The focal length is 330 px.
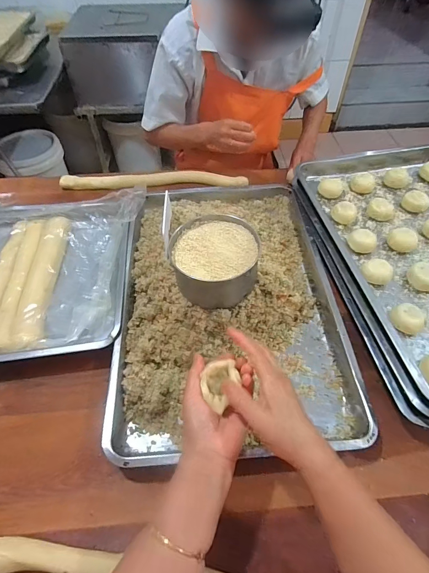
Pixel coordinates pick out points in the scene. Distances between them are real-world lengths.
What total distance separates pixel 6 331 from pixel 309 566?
589mm

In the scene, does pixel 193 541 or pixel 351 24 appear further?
pixel 351 24

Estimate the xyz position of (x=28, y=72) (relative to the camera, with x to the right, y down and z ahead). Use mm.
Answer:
(-739, -853, 1304)

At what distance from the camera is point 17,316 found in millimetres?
609

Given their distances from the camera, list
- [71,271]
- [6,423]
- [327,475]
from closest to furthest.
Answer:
[327,475] → [6,423] → [71,271]

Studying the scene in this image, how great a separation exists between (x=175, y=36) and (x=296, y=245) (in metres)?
0.554

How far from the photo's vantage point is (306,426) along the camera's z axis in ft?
1.154

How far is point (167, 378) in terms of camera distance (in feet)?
1.712

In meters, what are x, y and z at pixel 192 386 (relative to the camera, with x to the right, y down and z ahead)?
(-0.027, 0.120, 0.394)

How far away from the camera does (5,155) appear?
149.4 centimetres

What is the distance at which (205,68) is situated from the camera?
2.589 ft

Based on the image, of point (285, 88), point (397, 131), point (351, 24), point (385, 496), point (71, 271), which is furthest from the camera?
point (397, 131)

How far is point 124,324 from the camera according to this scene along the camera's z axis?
58.1 cm

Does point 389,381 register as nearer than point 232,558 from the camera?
No

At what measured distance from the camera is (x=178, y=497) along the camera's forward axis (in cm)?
33.7

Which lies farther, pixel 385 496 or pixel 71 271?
pixel 71 271

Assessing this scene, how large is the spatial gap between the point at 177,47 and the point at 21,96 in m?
0.927

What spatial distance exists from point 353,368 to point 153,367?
32.3 cm

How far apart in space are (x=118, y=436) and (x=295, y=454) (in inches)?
11.22

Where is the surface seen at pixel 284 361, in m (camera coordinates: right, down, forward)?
(0.123, 0.132, 0.573)

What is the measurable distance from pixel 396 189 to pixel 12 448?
3.050 feet

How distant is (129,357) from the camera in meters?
0.544

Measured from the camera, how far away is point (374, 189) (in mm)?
767
